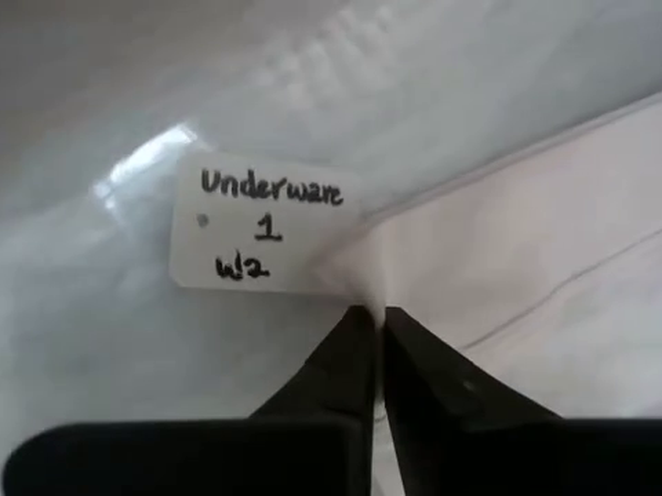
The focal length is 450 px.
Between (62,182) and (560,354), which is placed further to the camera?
(560,354)

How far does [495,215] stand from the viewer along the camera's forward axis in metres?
0.146

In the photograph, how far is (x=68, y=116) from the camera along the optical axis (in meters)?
0.110

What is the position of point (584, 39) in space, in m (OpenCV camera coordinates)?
(0.087, -0.072, 0.153)

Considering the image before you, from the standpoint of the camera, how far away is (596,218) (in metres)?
0.155

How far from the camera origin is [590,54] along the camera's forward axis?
0.514 feet

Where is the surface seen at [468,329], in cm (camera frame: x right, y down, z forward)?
(4.4, 2.6, 14.3)

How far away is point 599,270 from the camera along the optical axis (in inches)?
6.10

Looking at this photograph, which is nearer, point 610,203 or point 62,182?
point 62,182

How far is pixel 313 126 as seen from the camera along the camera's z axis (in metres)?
0.128

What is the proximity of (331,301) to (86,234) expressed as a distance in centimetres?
6.9

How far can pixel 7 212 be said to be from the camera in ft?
0.358

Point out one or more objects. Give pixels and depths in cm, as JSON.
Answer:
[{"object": "white paper tag", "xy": [251, 223], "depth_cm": 12.8}]

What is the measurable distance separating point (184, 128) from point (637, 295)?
16.4 centimetres

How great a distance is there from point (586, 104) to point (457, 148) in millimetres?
56

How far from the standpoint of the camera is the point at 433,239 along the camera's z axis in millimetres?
141

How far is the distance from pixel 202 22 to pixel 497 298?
0.119 meters

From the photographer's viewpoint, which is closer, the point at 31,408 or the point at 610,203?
the point at 31,408
